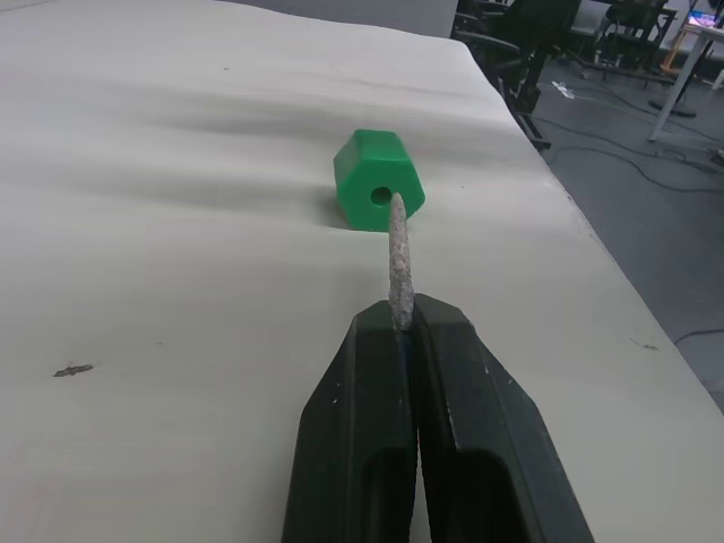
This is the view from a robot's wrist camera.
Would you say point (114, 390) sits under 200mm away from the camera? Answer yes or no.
Yes

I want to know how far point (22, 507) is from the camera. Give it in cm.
Approx. 7.8cm

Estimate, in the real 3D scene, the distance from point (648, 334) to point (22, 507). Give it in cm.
Approx. 16.7cm

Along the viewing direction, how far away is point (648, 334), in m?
Approx. 0.142m

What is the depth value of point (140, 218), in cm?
Approx. 15.1cm

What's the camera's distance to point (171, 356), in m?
Approx. 0.108m

